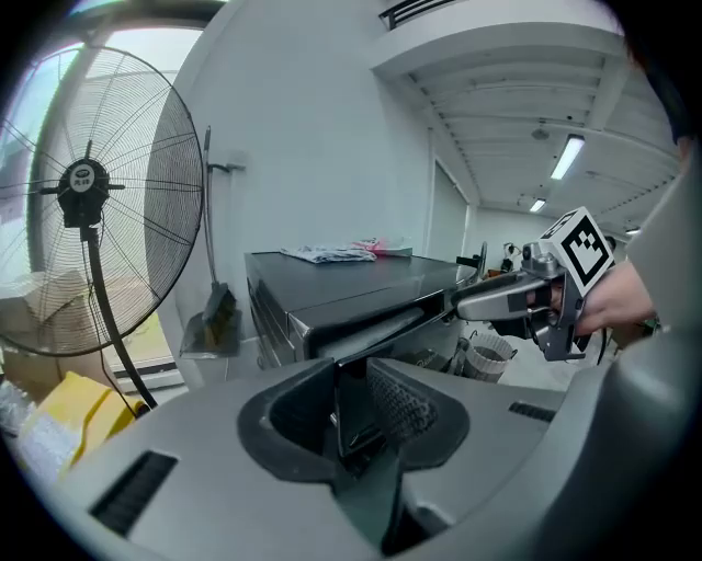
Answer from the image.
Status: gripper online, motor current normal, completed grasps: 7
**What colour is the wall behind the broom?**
White

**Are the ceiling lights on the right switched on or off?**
The ceiling lights are switched on.

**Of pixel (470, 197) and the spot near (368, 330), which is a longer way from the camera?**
pixel (470, 197)

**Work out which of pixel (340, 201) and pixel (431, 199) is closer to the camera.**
pixel (340, 201)

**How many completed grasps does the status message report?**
7 grasps

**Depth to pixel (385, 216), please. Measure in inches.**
55.7 inches

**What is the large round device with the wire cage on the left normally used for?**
Blowing air to cool people or a room

